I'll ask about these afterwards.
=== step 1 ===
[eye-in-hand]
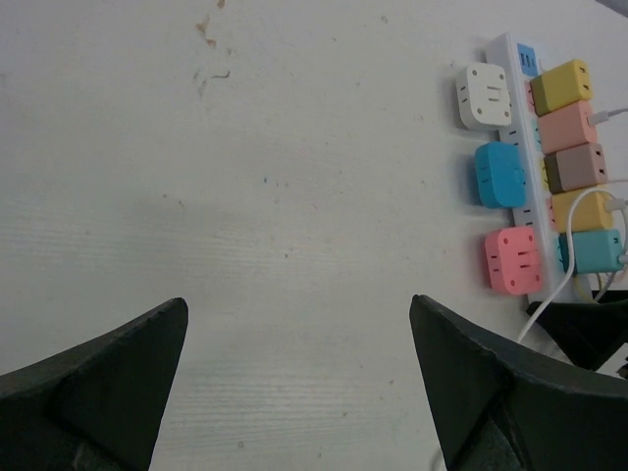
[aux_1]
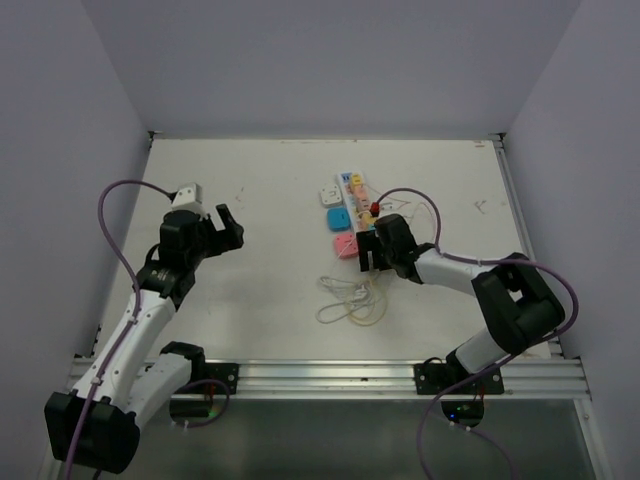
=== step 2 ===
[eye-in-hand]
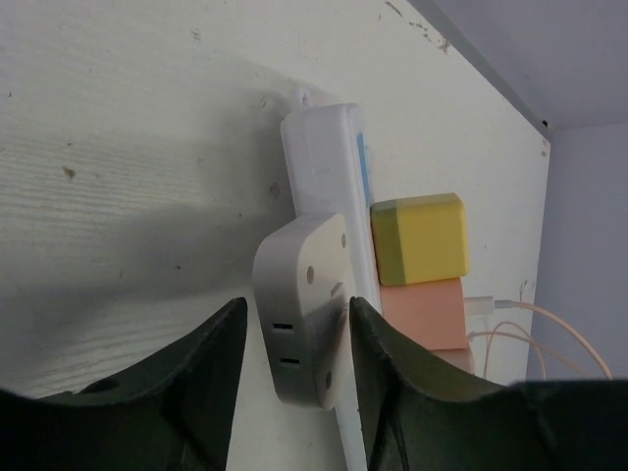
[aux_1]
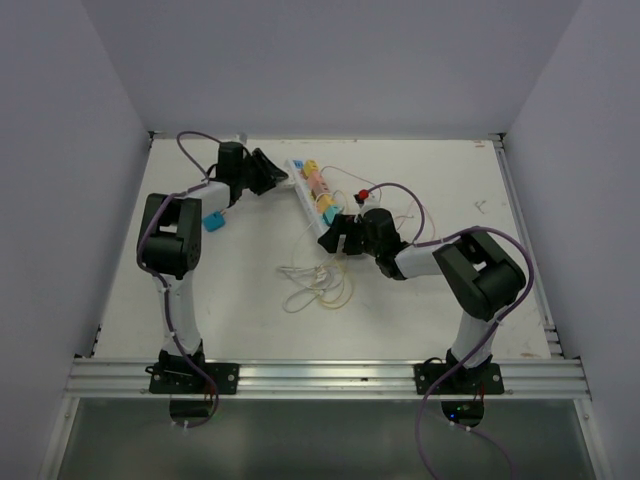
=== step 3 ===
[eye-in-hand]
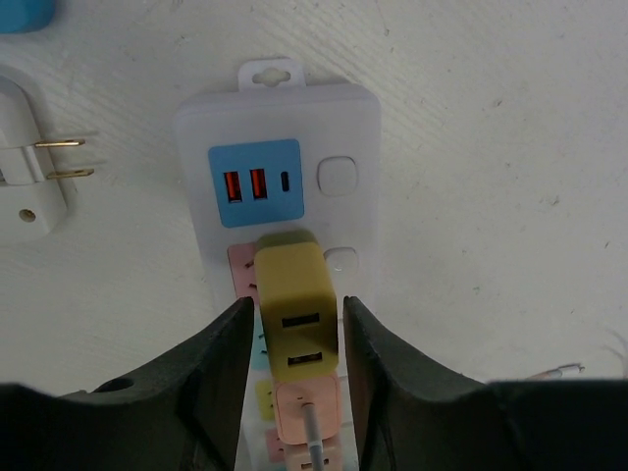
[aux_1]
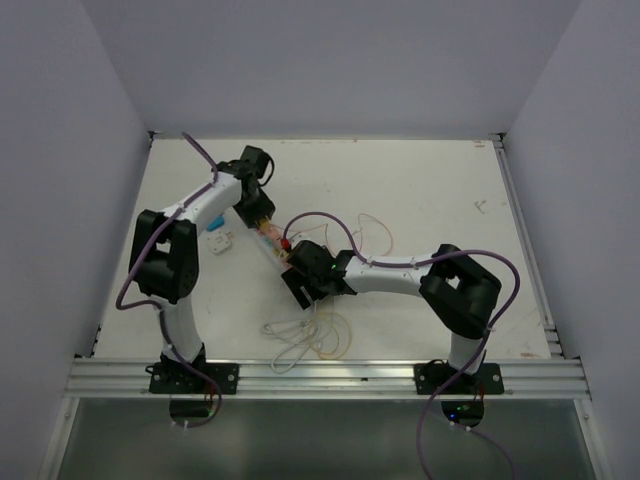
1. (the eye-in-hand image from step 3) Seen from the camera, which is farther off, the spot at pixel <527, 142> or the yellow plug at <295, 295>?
The spot at pixel <527, 142>
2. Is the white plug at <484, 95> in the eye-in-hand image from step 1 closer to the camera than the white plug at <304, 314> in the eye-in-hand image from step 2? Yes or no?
No
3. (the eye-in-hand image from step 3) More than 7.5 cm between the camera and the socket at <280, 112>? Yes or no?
Yes
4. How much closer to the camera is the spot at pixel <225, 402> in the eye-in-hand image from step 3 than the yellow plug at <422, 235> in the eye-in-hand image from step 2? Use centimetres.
9.4 cm
